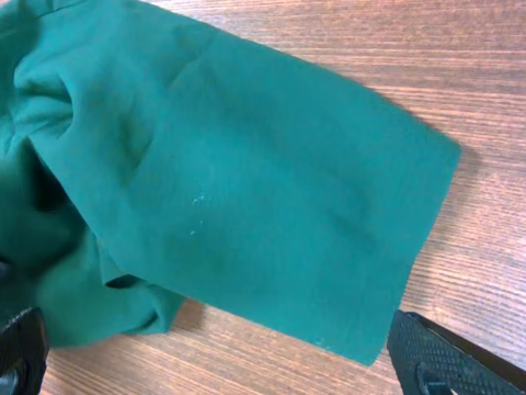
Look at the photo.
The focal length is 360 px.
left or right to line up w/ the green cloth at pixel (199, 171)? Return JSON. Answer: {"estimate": "left"}
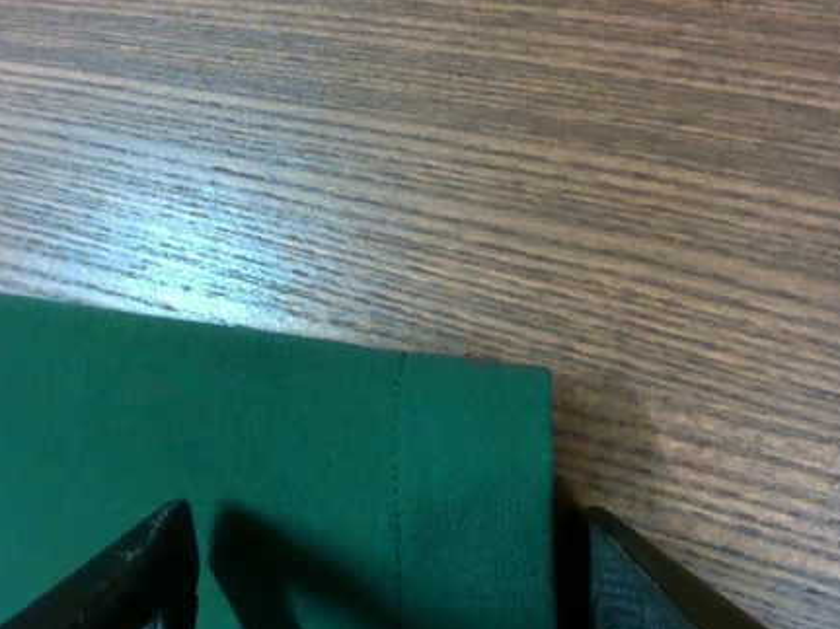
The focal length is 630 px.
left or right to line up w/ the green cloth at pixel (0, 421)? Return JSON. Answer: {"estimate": "left"}
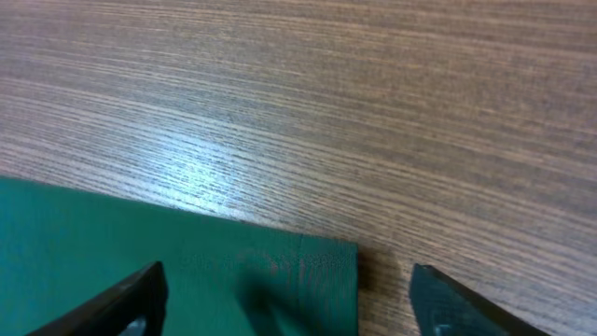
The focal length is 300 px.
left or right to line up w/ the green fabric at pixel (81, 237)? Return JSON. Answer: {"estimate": "left"}
